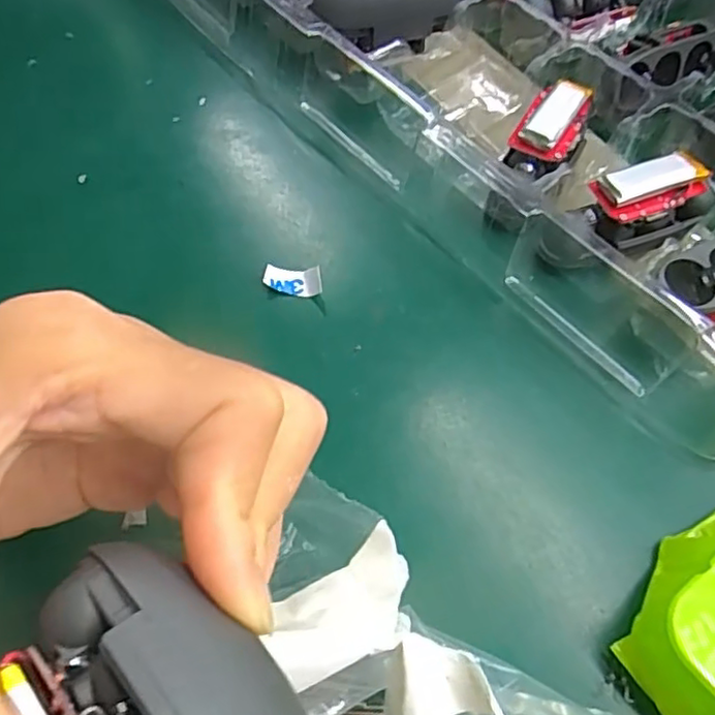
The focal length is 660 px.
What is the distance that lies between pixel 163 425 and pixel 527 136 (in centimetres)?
17.3

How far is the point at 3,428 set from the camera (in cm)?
12.1

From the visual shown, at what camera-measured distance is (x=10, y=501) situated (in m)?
0.164

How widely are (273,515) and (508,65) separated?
0.238m

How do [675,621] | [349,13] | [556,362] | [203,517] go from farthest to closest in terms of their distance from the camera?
[349,13]
[556,362]
[675,621]
[203,517]

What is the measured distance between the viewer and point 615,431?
0.219m

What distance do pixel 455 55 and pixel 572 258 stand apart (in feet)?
0.395

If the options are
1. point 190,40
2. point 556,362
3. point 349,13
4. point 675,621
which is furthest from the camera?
point 190,40

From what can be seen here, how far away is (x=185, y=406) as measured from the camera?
12.4 cm

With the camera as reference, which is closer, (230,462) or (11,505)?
(230,462)

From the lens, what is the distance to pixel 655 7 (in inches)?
10.94

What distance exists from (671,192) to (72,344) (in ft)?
0.637

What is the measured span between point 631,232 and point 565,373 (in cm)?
5.3

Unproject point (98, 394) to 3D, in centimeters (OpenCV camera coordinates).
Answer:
(-4.9, 0.7, 12.5)

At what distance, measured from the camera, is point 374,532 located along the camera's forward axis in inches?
6.69

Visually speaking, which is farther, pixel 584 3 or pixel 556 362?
pixel 584 3

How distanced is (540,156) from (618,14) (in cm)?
9.8

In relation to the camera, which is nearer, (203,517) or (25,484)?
(203,517)

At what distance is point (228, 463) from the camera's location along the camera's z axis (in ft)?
0.408

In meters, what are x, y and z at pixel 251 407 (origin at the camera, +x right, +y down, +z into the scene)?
(-0.020, 0.010, 0.127)

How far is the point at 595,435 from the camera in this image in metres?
0.222

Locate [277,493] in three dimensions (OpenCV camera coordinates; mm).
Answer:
(-17, 29, 142)

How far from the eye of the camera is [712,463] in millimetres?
206
